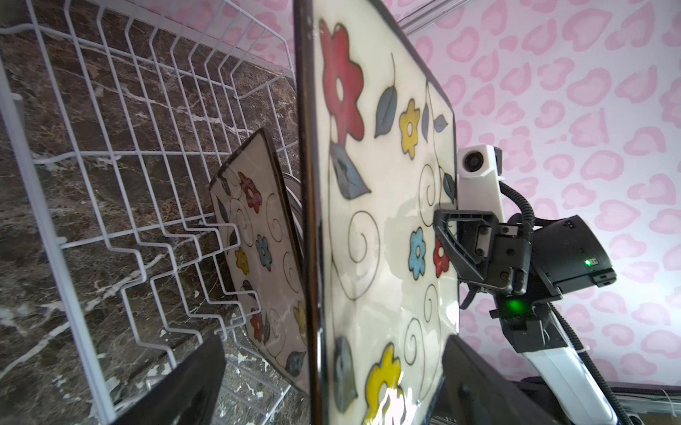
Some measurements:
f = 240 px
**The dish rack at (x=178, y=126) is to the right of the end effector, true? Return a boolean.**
false

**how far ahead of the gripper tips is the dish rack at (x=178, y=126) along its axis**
around 29.6 centimeters

